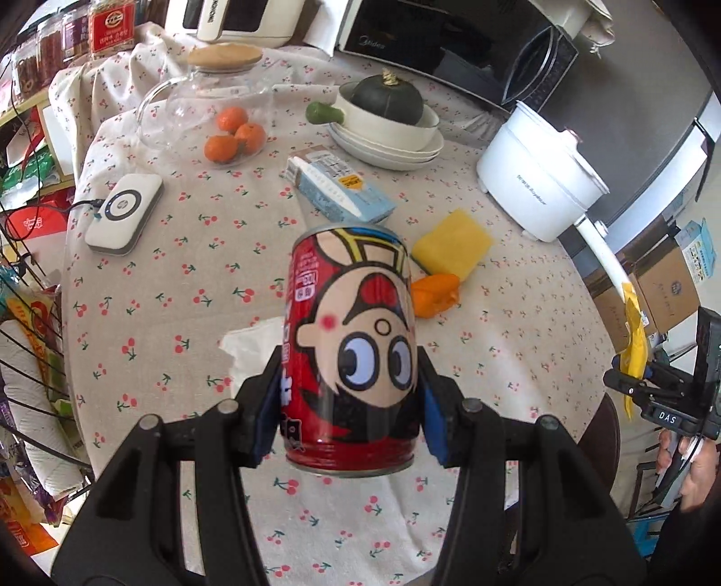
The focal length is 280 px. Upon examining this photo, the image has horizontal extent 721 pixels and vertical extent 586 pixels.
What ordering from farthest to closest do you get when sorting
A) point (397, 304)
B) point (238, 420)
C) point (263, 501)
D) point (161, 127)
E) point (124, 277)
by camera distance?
point (161, 127)
point (124, 277)
point (263, 501)
point (397, 304)
point (238, 420)

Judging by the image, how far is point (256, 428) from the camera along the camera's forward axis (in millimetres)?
68

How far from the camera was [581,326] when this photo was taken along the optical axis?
0.342 m

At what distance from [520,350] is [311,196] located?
11.17 inches

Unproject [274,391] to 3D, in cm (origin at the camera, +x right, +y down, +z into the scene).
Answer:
(-2.5, 3.7, 8.8)

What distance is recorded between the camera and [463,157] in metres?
0.477

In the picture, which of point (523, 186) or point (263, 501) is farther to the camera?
point (523, 186)

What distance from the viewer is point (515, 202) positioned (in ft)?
1.253

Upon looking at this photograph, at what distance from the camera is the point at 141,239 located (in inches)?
7.85

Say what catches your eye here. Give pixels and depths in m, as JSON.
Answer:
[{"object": "tissue", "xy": [253, 348], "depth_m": 0.192}, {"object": "red can", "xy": [350, 352], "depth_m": 0.083}]

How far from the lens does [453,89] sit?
1.345 feet

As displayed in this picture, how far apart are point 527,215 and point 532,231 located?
0.036 m

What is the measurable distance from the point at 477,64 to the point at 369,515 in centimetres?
61.9

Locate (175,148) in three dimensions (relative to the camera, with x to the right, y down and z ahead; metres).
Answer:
(-0.213, -0.166, 0.263)

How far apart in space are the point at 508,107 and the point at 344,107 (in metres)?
0.360

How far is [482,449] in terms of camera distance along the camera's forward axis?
57mm

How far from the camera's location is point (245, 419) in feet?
0.231

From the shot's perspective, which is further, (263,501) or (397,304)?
(263,501)
